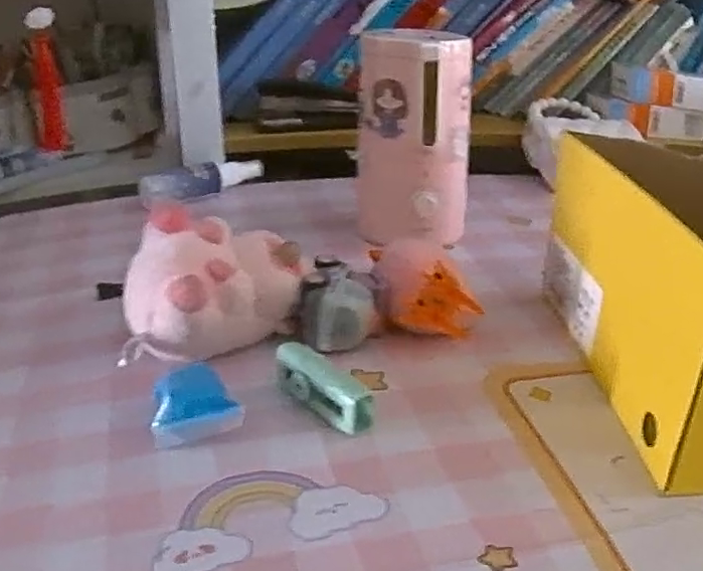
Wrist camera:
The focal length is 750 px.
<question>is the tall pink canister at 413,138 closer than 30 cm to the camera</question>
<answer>No.</answer>
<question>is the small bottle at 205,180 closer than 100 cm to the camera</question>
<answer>Yes.</answer>
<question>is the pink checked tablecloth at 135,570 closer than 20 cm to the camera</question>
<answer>No.</answer>
